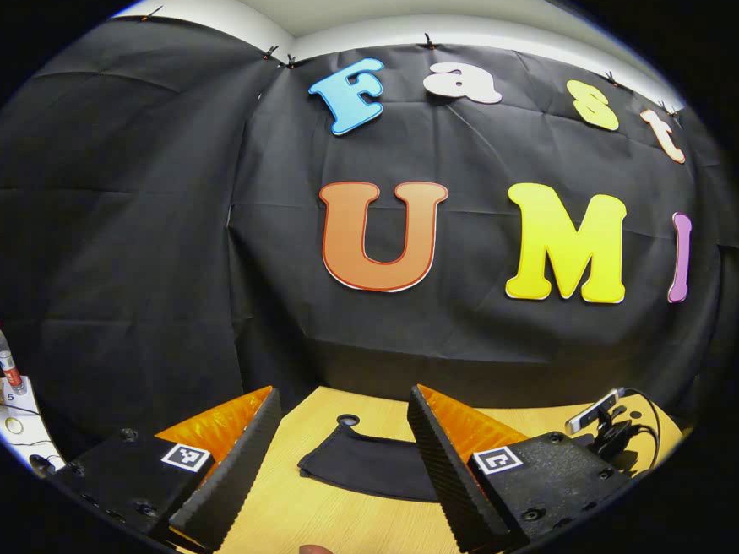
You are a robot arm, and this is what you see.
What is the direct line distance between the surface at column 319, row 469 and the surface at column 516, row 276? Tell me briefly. I'd say 26 inches.
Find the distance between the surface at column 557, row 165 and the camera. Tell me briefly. 22 inches from the camera.
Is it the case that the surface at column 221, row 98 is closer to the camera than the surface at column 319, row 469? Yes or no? No.
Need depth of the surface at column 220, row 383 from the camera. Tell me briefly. Looks like 27 inches.
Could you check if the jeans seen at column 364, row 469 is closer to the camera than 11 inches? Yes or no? No.
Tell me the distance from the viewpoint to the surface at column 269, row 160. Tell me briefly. Depth: 28 inches.
